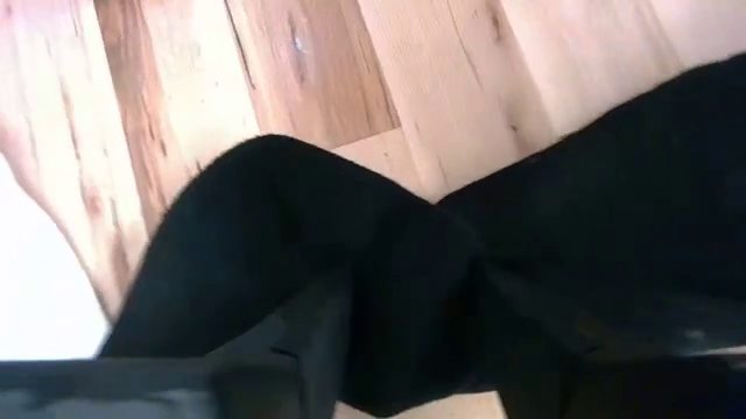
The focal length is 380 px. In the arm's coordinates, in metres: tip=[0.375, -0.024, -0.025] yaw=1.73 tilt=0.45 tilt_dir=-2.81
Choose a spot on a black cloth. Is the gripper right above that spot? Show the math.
Black cloth: pixel (548, 281)
Where the gripper would land: (417, 274)
Error right in the picture ≈ 0.031 m
Error up in the picture ≈ 0.000 m
Picture right, in the arm's axes = (cos(yaw), sin(yaw)) = (cos(1.73), sin(1.73)) = (-0.159, 0.987)
Picture up, in the arm's axes = (-sin(yaw), cos(yaw)) = (-0.987, -0.159)
Move = error right × picture right + error up × picture up = 0.031 × (-0.159, 0.987) + 0.000 × (-0.987, -0.159) = (-0.005, 0.031) m
Target = tip + move = (0.375, -0.024) + (-0.005, 0.031) = (0.370, 0.007) m
Length of the move = √((-0.005)² + 0.031²) = 0.031 m
Lined up (within 0.02 m)? 0.031 ≥ 0.02, so no
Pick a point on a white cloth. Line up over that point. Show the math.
White cloth: pixel (53, 319)
Where the gripper would land: (417, 274)
Error right in the picture ≈ -0.096 m
Error up in the picture ≈ -0.012 m
Picture right, in the arm's axes = (cos(yaw), sin(yaw)) = (cos(1.73), sin(1.73)) = (-0.159, 0.987)
Picture up, in the arm's axes = (-sin(yaw), cos(yaw)) = (-0.987, -0.159)
Move = error right × picture right + error up × picture up = -0.096 × (-0.159, 0.987) + (-0.012) × (-0.987, -0.159) = (0.027, -0.093) m
Target = tip + move = (0.375, -0.024) + (0.027, -0.093) = (0.402, -0.117) m
Length of the move = √(0.027² + (-0.093)²) = 0.097 m
Already lined up (within 0.02 m)? 0.097 ≥ 0.02, so no
